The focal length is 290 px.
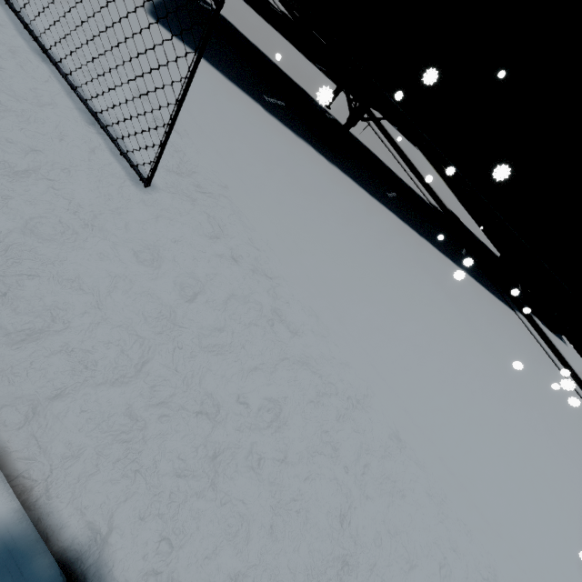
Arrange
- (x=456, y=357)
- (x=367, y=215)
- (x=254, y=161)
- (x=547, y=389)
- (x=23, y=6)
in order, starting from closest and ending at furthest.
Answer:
(x=23, y=6), (x=254, y=161), (x=456, y=357), (x=367, y=215), (x=547, y=389)

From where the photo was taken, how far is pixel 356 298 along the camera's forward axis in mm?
3900

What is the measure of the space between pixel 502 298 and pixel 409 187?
463 centimetres

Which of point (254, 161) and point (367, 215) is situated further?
point (367, 215)

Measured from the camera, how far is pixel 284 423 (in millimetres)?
2178

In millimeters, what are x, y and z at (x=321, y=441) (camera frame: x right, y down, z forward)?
(240, 1187, 2295)

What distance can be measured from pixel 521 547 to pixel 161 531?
4310mm

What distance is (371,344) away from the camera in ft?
11.8

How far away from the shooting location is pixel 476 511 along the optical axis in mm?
3230

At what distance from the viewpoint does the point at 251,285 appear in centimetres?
266

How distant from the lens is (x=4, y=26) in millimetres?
2414

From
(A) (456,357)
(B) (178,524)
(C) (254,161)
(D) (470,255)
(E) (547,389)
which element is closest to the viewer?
(B) (178,524)

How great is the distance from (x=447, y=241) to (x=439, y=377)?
575 centimetres

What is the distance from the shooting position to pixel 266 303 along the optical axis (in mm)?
2691

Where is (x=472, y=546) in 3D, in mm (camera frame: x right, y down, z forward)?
(1764, 2481, 2830)

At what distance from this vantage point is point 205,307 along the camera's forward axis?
226 centimetres

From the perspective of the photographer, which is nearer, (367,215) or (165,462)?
(165,462)

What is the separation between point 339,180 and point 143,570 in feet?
18.9

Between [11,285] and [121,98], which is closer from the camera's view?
[11,285]

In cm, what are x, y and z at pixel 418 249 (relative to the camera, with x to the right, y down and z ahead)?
(288, -93, 656)

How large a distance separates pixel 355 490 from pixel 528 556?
301cm

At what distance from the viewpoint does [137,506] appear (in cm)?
146

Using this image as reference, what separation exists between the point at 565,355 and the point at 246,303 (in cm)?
1175
